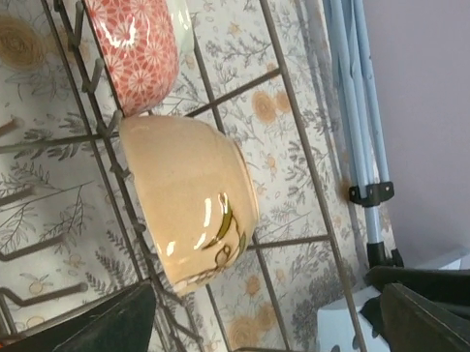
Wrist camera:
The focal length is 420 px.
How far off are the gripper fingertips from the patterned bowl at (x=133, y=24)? Approximately 6.7 inches.
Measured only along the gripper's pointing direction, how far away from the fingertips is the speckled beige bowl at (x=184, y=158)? Approximately 3.7 inches.
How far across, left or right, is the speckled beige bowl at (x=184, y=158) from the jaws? 1.9 inches left.
